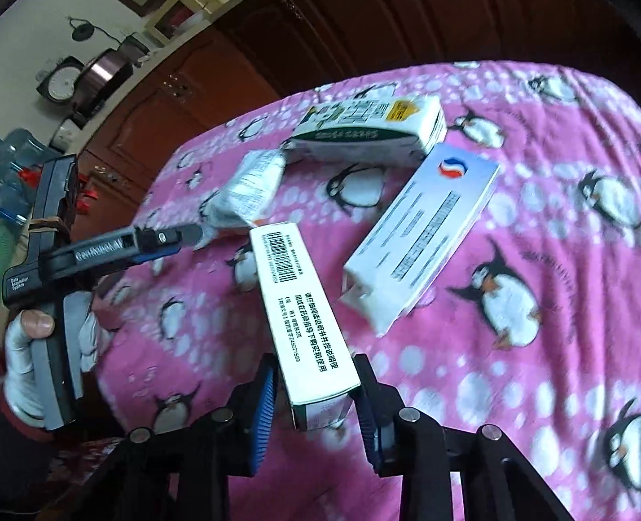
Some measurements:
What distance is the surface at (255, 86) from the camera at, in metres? 1.152 metres
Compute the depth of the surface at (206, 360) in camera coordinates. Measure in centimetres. 19.9 centimetres
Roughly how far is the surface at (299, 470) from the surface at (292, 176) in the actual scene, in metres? 0.237 metres
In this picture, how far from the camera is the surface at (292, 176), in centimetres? 25.7 centimetres
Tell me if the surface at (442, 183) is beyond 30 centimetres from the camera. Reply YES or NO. NO
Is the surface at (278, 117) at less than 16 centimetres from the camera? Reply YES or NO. NO
